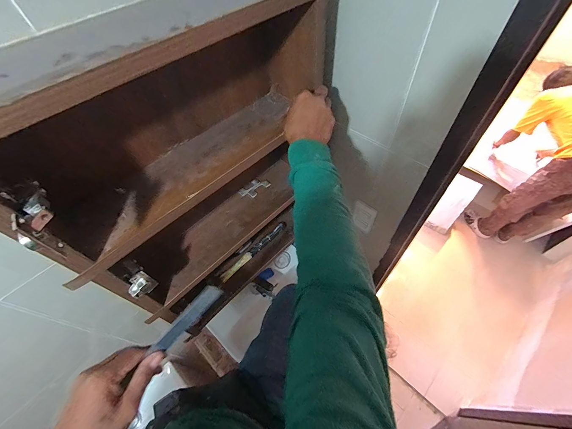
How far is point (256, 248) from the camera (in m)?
0.809
